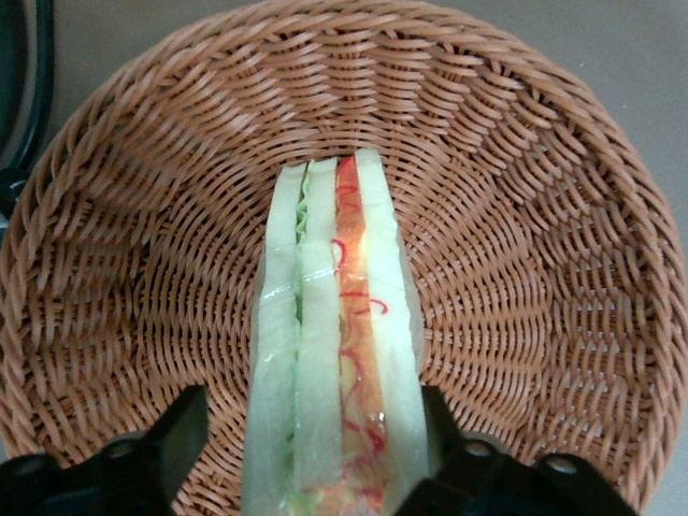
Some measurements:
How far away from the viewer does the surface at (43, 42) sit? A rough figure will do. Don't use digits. Twenty-one centimetres.
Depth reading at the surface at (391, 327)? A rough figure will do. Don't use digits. Thirteen centimetres.
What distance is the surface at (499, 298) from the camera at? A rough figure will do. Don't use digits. Twenty-one centimetres.
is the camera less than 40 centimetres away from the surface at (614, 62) Yes.
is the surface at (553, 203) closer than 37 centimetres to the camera Yes.
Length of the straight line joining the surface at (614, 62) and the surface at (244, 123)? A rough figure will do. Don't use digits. Twenty centimetres.
